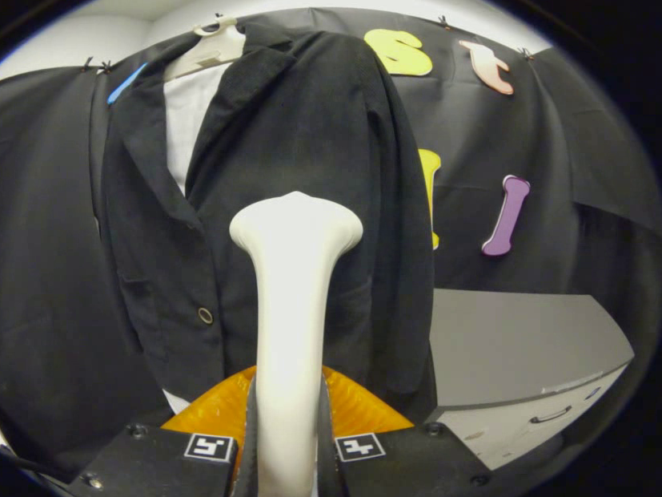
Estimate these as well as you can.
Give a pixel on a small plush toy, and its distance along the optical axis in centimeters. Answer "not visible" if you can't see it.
not visible
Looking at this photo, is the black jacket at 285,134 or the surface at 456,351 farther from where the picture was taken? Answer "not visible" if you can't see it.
the surface at 456,351
